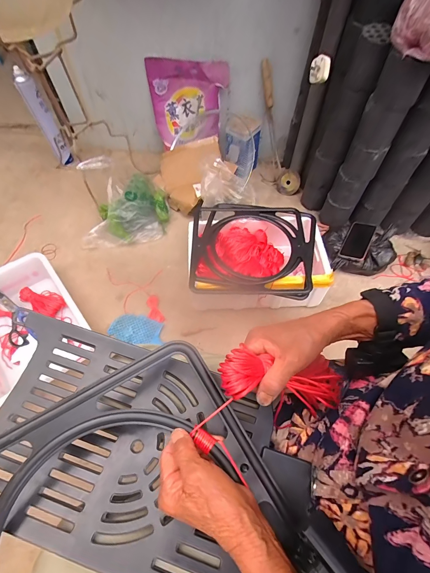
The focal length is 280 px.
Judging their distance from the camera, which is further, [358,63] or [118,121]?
[118,121]

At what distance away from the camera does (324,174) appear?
100.1 centimetres

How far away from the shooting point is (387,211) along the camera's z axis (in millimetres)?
979

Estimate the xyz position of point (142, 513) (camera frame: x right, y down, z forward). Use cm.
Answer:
(-8.1, 25.2, 26.7)

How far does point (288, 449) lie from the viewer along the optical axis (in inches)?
12.61

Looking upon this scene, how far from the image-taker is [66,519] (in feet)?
0.839

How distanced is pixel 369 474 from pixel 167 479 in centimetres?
18.0

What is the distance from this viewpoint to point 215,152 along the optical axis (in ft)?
3.922

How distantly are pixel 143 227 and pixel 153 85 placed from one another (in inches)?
21.94

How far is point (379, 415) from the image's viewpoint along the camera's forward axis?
24.2 cm

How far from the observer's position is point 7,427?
31.5 cm

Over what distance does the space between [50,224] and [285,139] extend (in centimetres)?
106.4

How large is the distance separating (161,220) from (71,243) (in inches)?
13.67

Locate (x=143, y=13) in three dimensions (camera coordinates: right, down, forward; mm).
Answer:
(-229, -839, 1017)

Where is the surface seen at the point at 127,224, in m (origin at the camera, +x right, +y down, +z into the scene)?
(-0.315, -0.200, 1.027)

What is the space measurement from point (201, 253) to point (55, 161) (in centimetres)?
101.1

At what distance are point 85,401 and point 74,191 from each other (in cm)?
118.8

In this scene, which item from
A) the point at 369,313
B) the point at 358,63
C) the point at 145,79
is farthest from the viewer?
the point at 145,79

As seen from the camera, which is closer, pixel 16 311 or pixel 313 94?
pixel 16 311

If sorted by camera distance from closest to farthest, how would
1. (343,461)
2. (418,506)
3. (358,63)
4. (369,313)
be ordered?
(418,506), (343,461), (369,313), (358,63)

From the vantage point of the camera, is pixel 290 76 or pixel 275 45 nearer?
pixel 275 45

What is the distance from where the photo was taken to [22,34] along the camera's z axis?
0.837 meters

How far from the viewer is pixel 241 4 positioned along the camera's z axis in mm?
972
